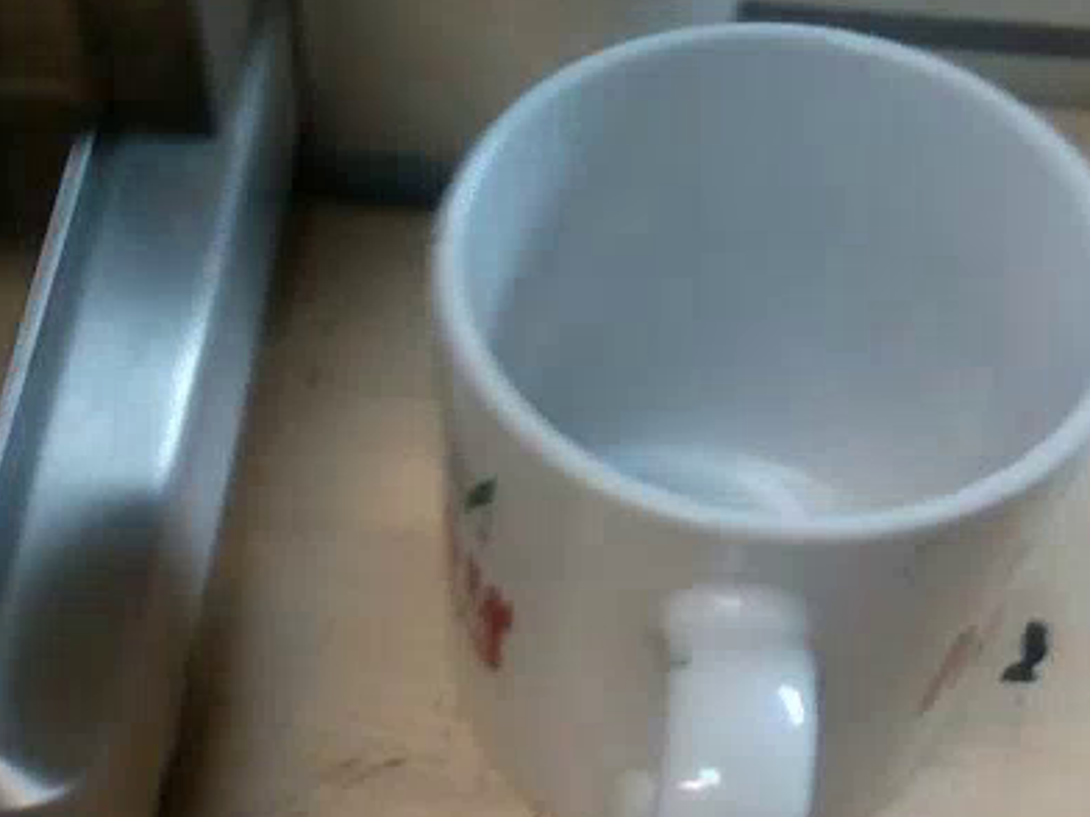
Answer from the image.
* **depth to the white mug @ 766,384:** 27.3 centimetres
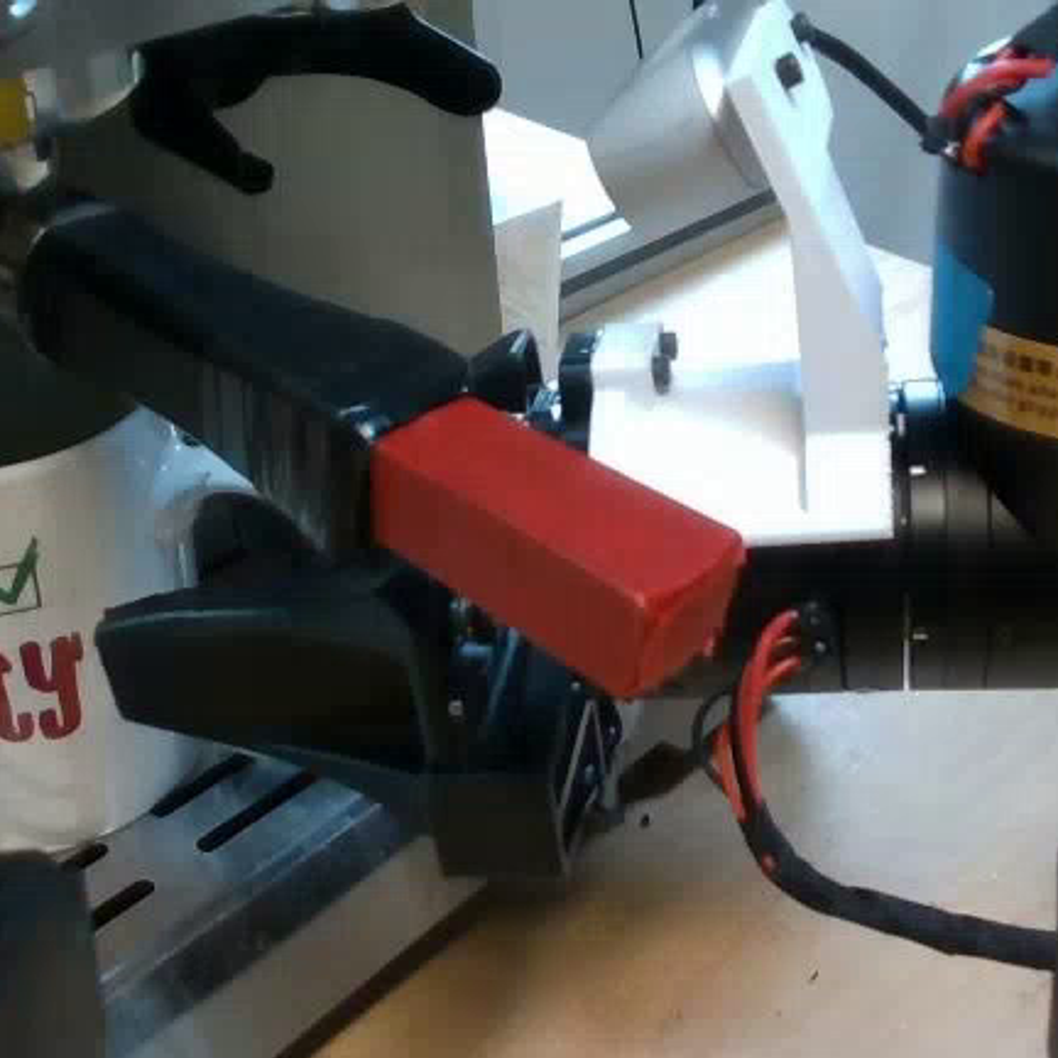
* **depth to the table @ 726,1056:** 35.0 centimetres
